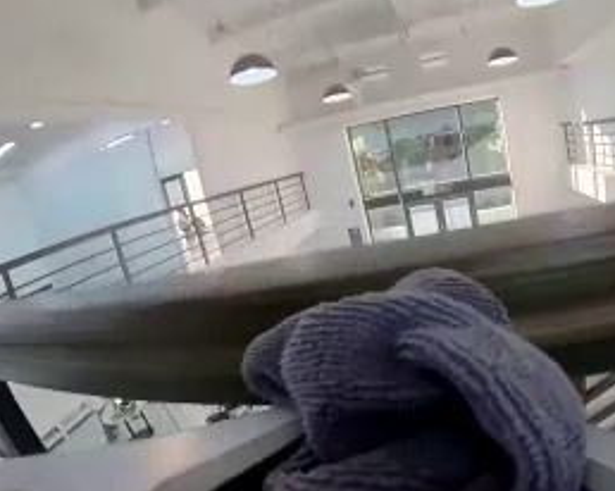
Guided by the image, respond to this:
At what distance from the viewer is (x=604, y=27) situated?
9.118ft

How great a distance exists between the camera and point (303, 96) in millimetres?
6700

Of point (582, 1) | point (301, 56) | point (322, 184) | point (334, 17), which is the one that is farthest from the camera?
point (322, 184)

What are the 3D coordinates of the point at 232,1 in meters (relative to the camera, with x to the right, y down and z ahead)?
(-1.059, -2.954, 4.064)

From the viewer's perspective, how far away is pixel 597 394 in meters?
1.273

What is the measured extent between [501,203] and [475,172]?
0.822 m

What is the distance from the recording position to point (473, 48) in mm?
5168

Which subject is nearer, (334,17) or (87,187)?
(334,17)

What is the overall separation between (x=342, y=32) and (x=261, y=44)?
1.262m

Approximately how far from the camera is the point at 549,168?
18.024ft

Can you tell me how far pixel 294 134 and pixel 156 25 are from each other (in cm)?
367.0

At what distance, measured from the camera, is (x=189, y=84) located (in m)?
4.657

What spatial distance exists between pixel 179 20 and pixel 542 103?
5771 mm

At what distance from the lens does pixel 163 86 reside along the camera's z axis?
4243mm

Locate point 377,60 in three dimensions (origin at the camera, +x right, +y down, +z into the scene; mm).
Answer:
(1117, -3284, 5910)

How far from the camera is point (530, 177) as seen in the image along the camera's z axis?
5.718 meters

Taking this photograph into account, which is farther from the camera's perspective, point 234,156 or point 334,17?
point 234,156

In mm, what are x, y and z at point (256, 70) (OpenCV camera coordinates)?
(-520, -1583, 3201)

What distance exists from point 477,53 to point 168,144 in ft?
16.913

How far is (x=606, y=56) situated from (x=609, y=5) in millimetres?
791

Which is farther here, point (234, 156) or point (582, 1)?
point (234, 156)

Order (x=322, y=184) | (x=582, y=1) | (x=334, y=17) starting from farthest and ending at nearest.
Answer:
(x=322, y=184) → (x=334, y=17) → (x=582, y=1)

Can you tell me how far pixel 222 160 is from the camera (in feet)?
17.965
